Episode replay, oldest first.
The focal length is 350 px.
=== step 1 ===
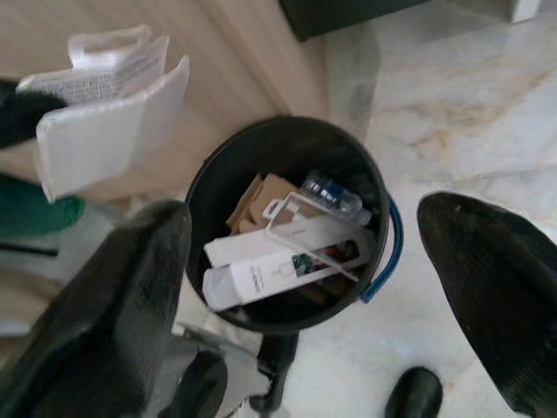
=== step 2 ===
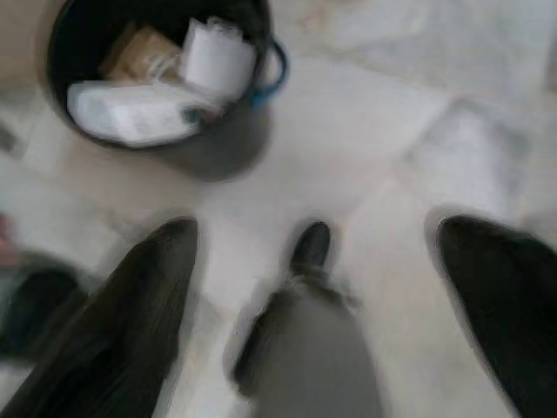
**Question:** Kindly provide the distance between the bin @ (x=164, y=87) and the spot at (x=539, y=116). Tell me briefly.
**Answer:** Somewhere around 63.3 centimeters.

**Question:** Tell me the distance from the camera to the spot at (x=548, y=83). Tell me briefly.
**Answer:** 61.5 centimeters, roughly.

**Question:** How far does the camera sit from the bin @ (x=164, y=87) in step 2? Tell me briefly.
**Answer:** 50.5 centimeters from the camera.

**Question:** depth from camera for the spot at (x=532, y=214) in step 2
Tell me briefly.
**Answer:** Roughly 59.8 centimeters.

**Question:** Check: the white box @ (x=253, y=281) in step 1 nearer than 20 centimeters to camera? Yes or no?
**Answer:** no

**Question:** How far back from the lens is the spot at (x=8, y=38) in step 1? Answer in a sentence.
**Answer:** I'd say 35.5 centimeters.

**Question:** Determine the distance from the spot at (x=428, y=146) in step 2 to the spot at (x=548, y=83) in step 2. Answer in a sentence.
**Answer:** I get 23.5 centimeters.

